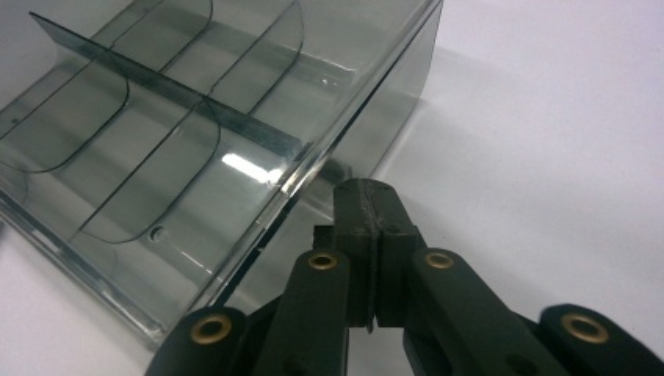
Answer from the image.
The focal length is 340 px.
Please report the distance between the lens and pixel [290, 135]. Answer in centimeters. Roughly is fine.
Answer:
14 cm
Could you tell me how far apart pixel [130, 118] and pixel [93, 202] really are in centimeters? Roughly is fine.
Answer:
4 cm
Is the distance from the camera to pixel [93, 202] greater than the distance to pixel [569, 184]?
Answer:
Yes
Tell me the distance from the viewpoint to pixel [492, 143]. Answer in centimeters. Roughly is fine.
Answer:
13 cm
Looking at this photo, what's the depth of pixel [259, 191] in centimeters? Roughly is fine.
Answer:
13 cm
